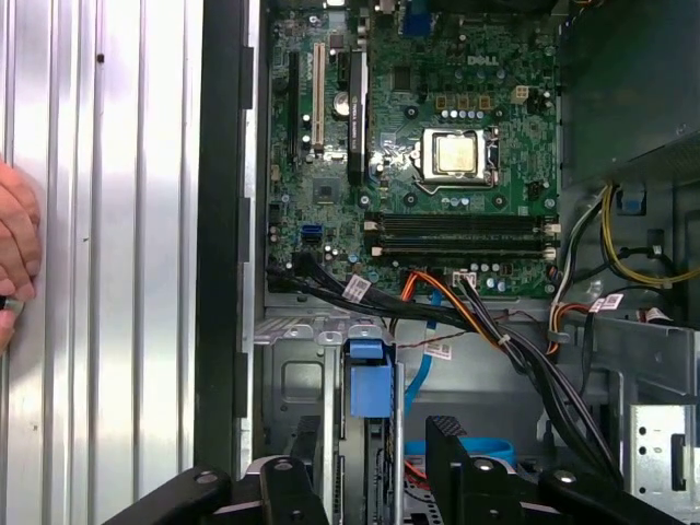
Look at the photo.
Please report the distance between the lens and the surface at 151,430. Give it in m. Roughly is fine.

0.38 meters.

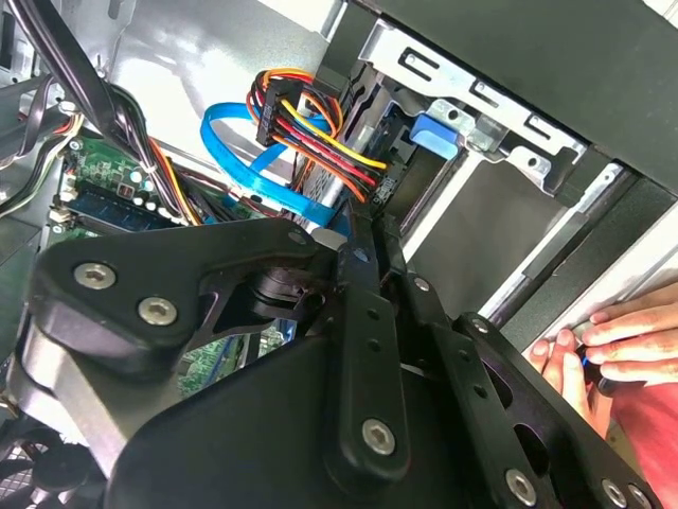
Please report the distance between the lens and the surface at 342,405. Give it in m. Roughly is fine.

0.07 meters.

